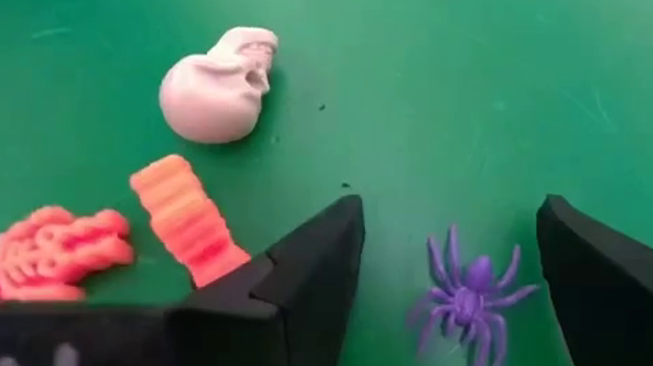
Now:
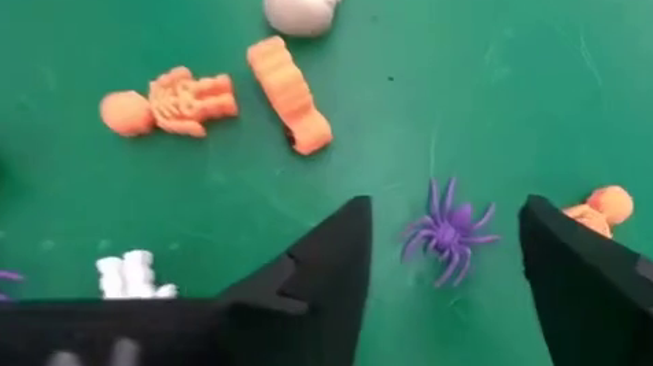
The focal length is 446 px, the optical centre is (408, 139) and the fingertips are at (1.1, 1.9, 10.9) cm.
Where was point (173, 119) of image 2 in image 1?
[25, 285]
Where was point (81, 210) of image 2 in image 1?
out of view
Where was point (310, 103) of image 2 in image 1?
[225, 239]
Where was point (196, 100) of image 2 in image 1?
[63, 253]
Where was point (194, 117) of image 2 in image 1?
[58, 277]
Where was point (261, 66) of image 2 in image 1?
[149, 197]
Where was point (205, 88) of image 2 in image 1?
[78, 233]
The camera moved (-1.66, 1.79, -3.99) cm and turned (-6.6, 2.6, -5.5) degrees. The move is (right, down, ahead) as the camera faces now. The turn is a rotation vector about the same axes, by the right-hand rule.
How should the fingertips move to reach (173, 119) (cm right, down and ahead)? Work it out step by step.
In image 1: (25, 285)
Lens distortion: small
Without the rotation = (25, 285) rotated by (6.6, -2.6, 5.5) degrees = (-11, 196)
Shift in x = -11 - 173 = -184 px
Pixels from centre = -11 - 408 = -419 px
Depth = (focal length * move right - pixels from centre * move ahead) / shift = (446 * (-1.66) - (-419) * (-3.99)) / (-184) = (-740.36 - 1671.81) / (-184) = -2412.17 / (-184) = 13.1 cm
Right of the camera = (x - centre x) * depth / focal length = (173 - 408) * 13.1 / 446 = -6.9 cm
Down from the camera = (y - centre y) * depth / focal length = (119 - 139) * 13.1 / 446 = -0.6 cm
From the fingertips = (right, down, depth) - fingertips = (-6.9, -0.6, 13.1) - (1.1, 1.9, 10.9) = (-8.0, -2.5, 2.2) cm
Between the fingers? no
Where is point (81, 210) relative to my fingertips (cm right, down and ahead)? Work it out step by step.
In image 1: out of view, so can't triangulate
Depth by eye: about 12.9 cm
Right of the camera = (x - centre x) * depth / focal length = (81 - 408) * 12.9 / 446 = -9.5 cm
Down from the camera = (y - centre y) * depth / focal length = (210 - 139) * 12.9 / 446 = 2.1 cm
From the fingertips = (right, down, depth) - fingertips = (-9.5, 2.1, 12.9) - (1.1, 1.9, 10.9) = (-10.6, 0.2, 2.0) cm
Between the fingers? no
